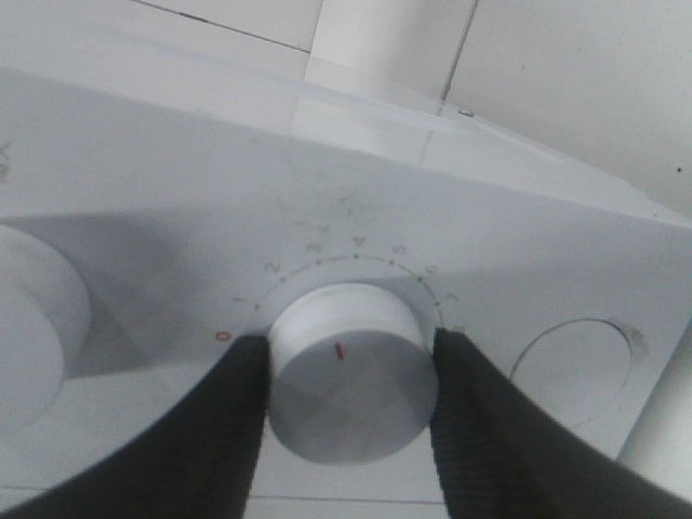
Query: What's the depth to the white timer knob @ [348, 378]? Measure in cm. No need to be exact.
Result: The depth is 11 centimeters.
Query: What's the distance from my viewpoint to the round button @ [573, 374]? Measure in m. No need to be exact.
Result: Looks like 0.14 meters.
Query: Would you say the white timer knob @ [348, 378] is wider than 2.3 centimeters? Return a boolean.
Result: True
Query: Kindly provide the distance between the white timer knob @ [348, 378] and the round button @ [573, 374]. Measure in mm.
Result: About 70 millimeters apart.
